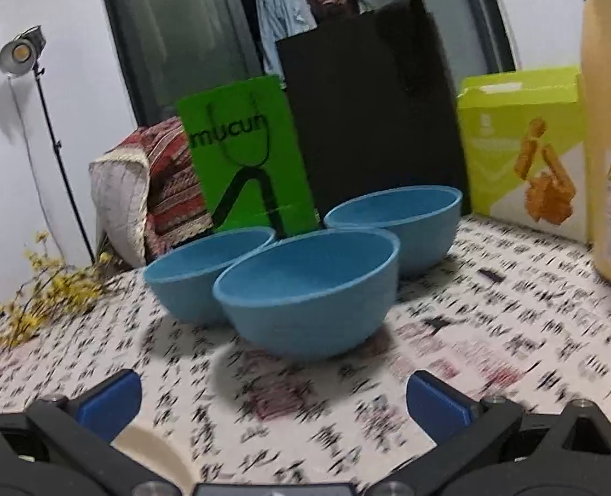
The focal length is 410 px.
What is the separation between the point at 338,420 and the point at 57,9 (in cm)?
237.9

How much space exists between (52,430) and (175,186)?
1.199m

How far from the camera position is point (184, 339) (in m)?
0.415

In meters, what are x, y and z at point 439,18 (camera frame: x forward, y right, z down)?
(2.234, 0.882, -1.492)

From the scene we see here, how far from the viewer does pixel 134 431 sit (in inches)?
8.04

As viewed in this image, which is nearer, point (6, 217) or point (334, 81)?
point (334, 81)

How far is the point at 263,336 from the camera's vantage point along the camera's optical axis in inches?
11.52

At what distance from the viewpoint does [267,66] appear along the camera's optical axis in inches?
102.81

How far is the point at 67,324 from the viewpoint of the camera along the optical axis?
1.813 ft

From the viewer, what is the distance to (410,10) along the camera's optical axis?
49.7cm

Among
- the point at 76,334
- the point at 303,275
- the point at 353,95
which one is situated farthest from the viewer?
the point at 353,95

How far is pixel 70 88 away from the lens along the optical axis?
1.707 metres

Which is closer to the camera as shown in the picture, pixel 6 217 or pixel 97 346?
pixel 97 346

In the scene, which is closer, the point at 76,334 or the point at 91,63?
the point at 76,334

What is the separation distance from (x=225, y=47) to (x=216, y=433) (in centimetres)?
220.4

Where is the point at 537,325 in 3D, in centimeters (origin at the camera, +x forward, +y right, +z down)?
(28.3, 18.6, 5.8)

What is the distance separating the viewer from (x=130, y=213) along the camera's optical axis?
1.071 metres

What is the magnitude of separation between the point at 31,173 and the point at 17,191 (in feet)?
0.661

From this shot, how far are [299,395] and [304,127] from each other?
1.578 ft

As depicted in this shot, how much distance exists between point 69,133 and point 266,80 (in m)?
1.575

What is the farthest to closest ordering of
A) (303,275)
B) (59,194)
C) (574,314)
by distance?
(59,194)
(303,275)
(574,314)

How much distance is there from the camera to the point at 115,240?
1145mm

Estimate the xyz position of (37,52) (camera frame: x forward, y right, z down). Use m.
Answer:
(1.406, -1.192, -0.929)
